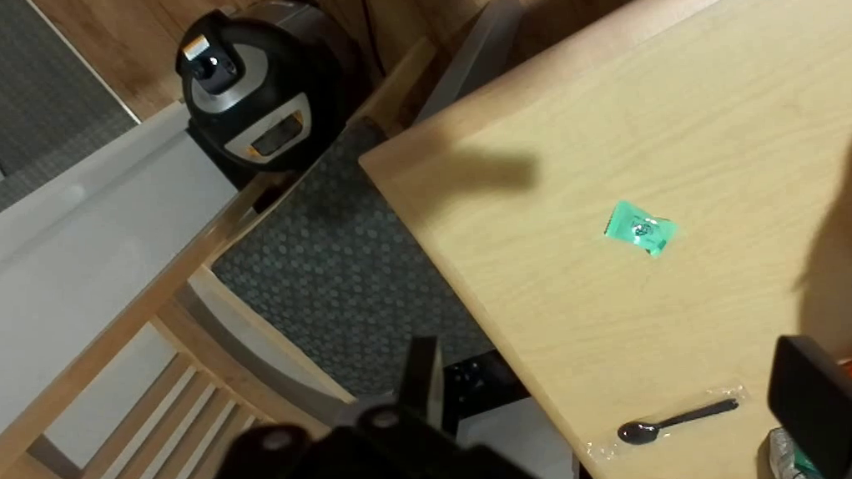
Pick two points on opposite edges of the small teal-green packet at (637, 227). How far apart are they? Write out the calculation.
Physical size ≈ 5.8 cm
Endpoints: (611, 216), (667, 241)
Apparent size = √((667 − 611)² + (241 − 216)²) = 61 px
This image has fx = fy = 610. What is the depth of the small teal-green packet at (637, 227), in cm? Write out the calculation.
Depth = focal length × physical size ÷ apparent size = 610 × 5.8 ÷ 61 = 58.0 cm
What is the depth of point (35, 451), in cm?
83.0
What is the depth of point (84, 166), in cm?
111.2
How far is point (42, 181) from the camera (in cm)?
126.3
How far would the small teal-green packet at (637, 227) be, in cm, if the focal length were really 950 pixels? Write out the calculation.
Depth = focal length × physical size ÷ apparent size = 950 × 5.8 ÷ 61 = 90.3 cm
